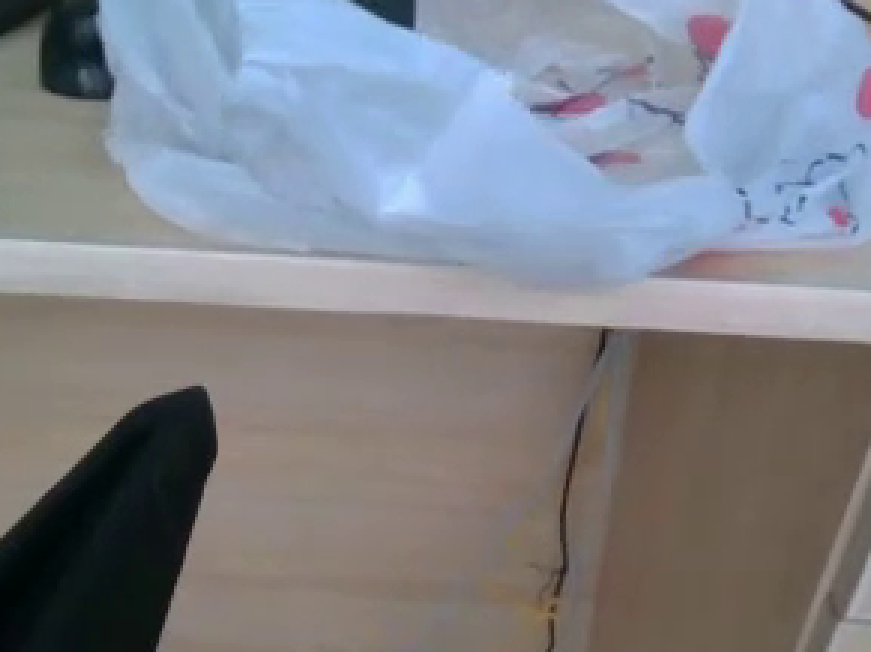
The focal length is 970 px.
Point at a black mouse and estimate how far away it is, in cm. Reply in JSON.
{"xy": [73, 70], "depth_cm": 38.8}
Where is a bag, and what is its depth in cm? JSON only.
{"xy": [633, 109], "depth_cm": 35.8}
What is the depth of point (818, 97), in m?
0.357
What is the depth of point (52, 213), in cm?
32.1
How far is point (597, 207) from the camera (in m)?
0.243
